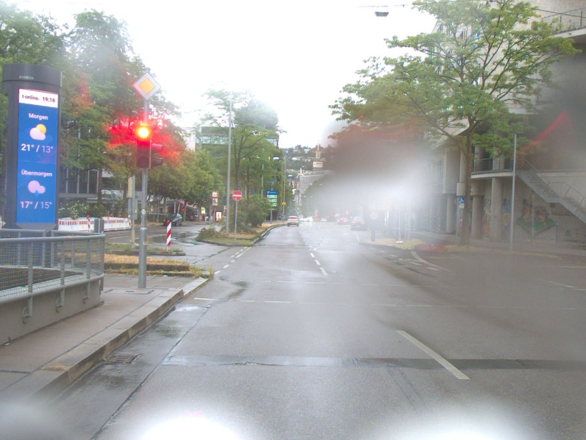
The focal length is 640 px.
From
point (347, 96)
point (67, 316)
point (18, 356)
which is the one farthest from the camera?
point (347, 96)

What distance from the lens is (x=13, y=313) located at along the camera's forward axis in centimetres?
714

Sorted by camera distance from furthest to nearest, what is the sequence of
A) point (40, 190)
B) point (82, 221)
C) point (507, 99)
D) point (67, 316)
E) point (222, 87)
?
point (82, 221) → point (222, 87) → point (507, 99) → point (40, 190) → point (67, 316)

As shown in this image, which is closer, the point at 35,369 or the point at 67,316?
the point at 35,369

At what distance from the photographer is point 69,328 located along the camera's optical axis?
8.11 metres

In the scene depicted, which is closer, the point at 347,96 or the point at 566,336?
the point at 566,336

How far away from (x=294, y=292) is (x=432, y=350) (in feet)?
21.0

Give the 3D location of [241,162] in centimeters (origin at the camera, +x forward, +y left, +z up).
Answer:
(5653, 454, 482)

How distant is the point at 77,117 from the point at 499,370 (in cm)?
4735

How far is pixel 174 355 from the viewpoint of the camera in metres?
7.38

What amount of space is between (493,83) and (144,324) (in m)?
33.1

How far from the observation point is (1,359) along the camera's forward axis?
637cm

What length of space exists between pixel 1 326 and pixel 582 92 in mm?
42422

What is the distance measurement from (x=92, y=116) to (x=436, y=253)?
31263mm

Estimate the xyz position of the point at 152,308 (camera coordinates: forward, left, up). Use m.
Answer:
(10.04, 2.21, -1.32)

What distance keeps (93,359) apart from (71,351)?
0.42m

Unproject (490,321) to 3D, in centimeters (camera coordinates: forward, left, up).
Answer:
(1047, -327, -160)

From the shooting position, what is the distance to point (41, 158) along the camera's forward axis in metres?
16.8

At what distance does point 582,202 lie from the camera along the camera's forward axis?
4066 centimetres

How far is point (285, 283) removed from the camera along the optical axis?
15.9m

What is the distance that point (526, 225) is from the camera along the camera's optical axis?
4467 cm

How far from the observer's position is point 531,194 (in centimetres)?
4430

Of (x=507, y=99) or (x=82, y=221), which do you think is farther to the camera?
(x=82, y=221)
